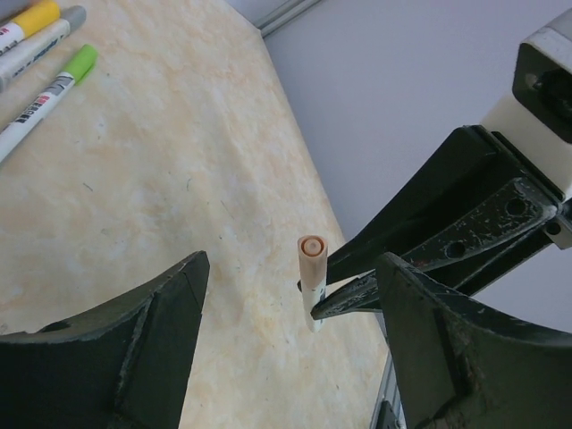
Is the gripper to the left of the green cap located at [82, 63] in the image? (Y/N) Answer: N.
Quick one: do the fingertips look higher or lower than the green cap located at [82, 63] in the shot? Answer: The fingertips are lower in the shot.
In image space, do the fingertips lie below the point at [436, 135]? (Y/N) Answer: Y.
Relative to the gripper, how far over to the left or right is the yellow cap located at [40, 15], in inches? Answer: Roughly 6.6 in left.
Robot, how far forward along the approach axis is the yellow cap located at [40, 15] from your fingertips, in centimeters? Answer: Around 16.3 cm forward.
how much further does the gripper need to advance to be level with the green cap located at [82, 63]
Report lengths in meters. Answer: Roughly 0.159 m ahead of the tips.
